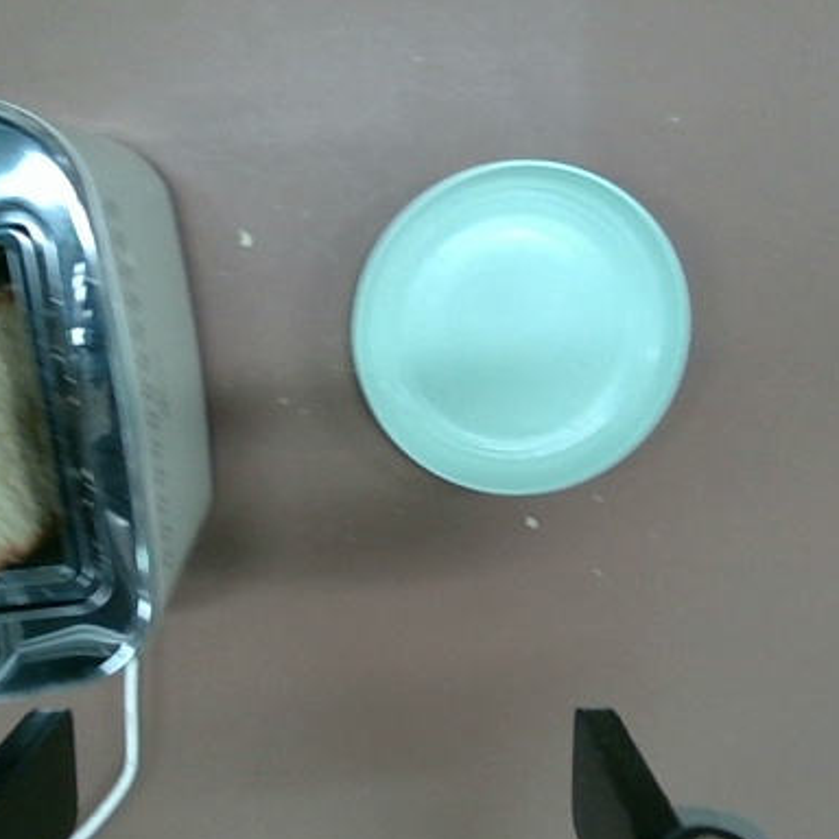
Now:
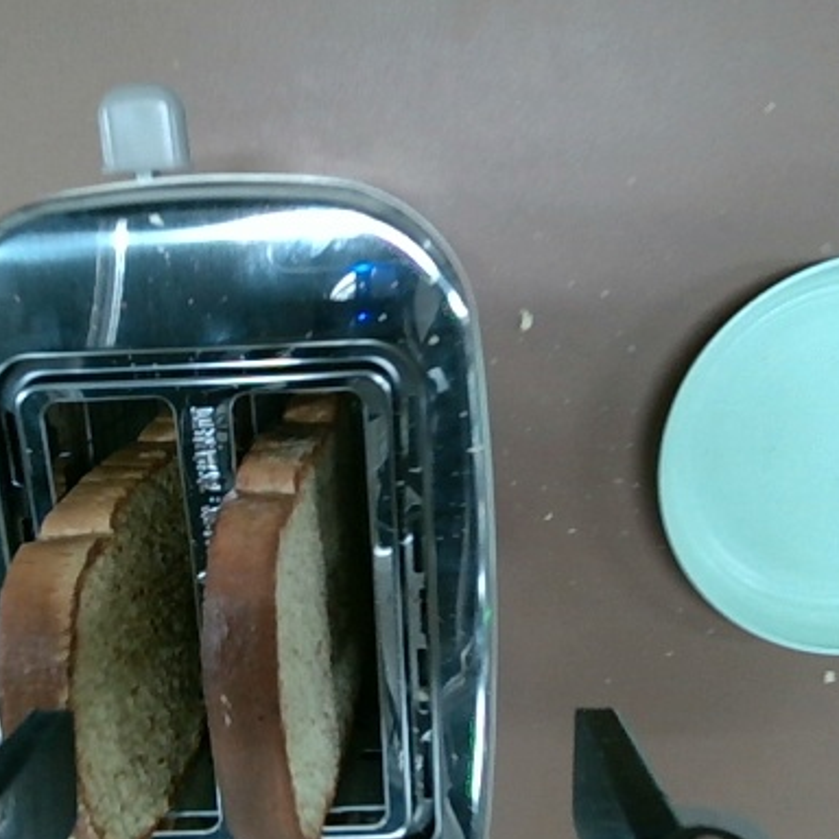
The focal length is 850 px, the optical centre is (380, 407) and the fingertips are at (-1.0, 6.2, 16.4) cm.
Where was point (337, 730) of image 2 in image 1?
[35, 511]
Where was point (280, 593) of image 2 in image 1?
out of view
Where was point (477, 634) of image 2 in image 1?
[122, 421]
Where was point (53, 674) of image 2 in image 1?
out of view
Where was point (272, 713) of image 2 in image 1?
out of view
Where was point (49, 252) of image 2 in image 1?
out of view
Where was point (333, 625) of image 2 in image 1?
[26, 432]
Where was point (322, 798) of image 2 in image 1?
[4, 542]
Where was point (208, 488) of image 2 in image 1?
out of view
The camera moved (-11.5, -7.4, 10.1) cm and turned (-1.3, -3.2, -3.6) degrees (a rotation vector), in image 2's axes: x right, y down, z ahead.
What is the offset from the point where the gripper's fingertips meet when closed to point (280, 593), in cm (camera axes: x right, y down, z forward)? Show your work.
Same point in image 1: out of view, so can't triangulate
Estimated depth ≈ 20.5 cm
Right of the camera = (x - centre x) · depth / focal length = (280 - 380) · 20.5 / 850 = -2.4 cm
Down from the camera = (y - centre y) · depth / focal length = (593 - 407) · 20.5 / 850 = 4.5 cm
Offset = (right, down, depth) - fingertips = (-2.4, 4.5, 20.5) - (-1.0, 6.2, 16.4) = (-1.4, -1.7, 4.1) cm
Between the fingers? no
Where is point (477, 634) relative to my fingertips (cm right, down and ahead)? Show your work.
Same point in image 1: (122, 421)
Lens distortion: small
Corrected for the turn = (122, 421) rotated by (1.3, 3.2, 3.6) degrees = (173, 387)
Parallax in x = 173 - 477 = -304 px
Pixels from centre = 173 - 380 = -207 px
Depth = (focal length · move right - pixels from centre · move ahead) / parallax = (850 · (-11.5) - (-207) · 10.1) / (-304) = (-9775 - (-2090.7)) / (-304) = -7684.3 / (-304) = 25.3 cm
Right of the camera = (x - centre x) · depth / focal length = (477 - 380) · 25.3 / 850 = 2.9 cm
Down from the camera = (y - centre y) · depth / focal length = (634 - 407) · 25.3 / 850 = 6.8 cm
Offset = (right, down, depth) - fingertips = (2.9, 6.8, 25.3) - (-1.0, 6.2, 16.4) = (3.9, 0.6, 8.9) cm
Between the fingers? no
